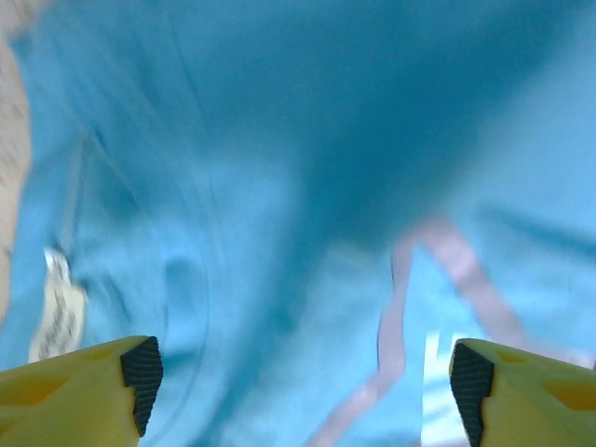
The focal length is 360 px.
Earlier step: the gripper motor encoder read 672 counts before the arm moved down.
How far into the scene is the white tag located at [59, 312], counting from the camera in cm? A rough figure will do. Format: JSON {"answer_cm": 14}
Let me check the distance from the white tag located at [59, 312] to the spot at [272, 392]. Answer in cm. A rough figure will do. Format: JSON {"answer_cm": 9}
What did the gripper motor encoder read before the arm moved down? The gripper motor encoder read 672 counts.
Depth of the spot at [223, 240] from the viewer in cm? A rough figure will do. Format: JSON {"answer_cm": 14}
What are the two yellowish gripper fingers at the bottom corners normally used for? Grasping and holding objects
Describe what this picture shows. A blurry close-up shows blue fabric with a pinkish-grey pattern on the right and a small whitish piece on the left, with two yellowish gripper fingers at the bottom corners.
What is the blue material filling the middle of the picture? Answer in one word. Fabric
